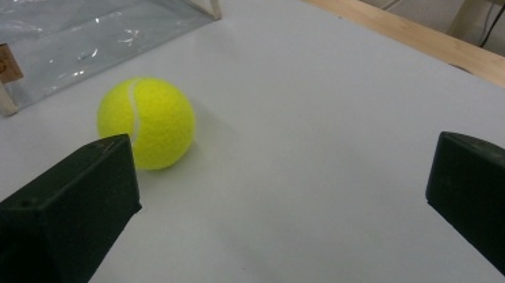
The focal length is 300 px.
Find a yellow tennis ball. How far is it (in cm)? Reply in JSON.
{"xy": [145, 122], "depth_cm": 18.8}
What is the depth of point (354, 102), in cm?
28.1
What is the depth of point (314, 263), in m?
0.188
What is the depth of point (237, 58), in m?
0.320
